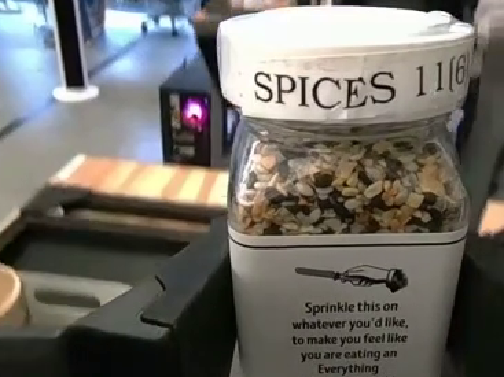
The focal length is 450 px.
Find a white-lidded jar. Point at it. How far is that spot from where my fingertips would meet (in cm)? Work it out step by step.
Where the fingertips would meet: at (332, 241), depth ≈ 11.0 cm
White-lidded jar: at (346, 76), depth ≈ 6.5 cm
Ahead = object depth − fingertip depth = 6.5 − 11.0 = -4.5 cm
Right of the fingertips ≈ -0.2 cm
Down from the fingertips ≈ -3.2 cm
Distance = √(ahead² + right² + down²) = √((-4.5)² + (-0.2)² + (-3.2)²) = 5.5 cm
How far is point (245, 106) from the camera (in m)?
0.071
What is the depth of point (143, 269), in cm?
48.6
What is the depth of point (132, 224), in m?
0.534
